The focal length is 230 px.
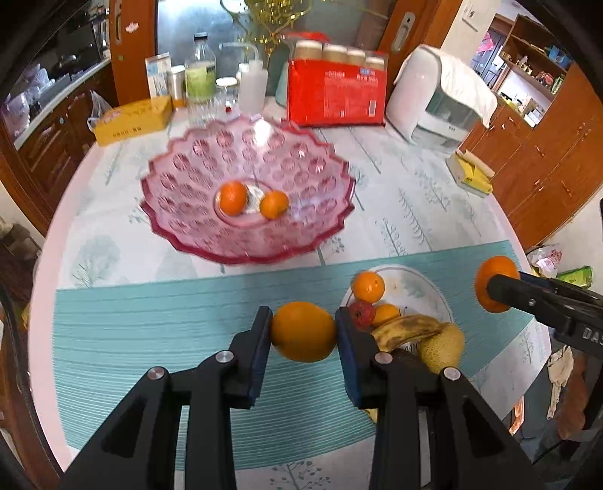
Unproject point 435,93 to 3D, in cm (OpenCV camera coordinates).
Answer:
(32.7, -39.1, 38.5)

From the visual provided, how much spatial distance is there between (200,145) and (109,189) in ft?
0.616

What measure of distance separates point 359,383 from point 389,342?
7.26 inches

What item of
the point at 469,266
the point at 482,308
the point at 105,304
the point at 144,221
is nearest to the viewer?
the point at 105,304

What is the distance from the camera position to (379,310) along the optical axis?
0.865 ft

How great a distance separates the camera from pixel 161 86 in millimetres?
379

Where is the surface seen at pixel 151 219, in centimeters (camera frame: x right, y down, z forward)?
(-15.8, -3.9, 20.8)

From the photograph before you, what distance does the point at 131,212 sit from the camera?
0.920 feet

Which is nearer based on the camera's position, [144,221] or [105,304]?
[105,304]

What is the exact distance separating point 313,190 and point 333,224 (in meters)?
0.097

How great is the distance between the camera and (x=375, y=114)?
49.2 cm

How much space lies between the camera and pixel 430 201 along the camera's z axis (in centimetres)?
43.0

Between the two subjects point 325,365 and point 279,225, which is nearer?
point 325,365

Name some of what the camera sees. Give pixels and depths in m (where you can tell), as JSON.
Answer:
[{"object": "pink glass bowl", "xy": [180, 165]}, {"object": "teal placemat", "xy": [151, 331], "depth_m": 0.217}, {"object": "red fruit", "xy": [362, 312], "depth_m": 0.253}, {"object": "plate", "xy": [422, 287], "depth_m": 0.321}, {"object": "yellow box", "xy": [132, 120], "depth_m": 0.333}, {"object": "yellow carton", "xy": [470, 173], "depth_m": 0.470}]

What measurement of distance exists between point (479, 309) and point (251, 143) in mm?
501

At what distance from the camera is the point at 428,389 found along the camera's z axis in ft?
0.197

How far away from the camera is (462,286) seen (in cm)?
34.0

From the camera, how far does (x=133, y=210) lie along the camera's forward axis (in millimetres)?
283
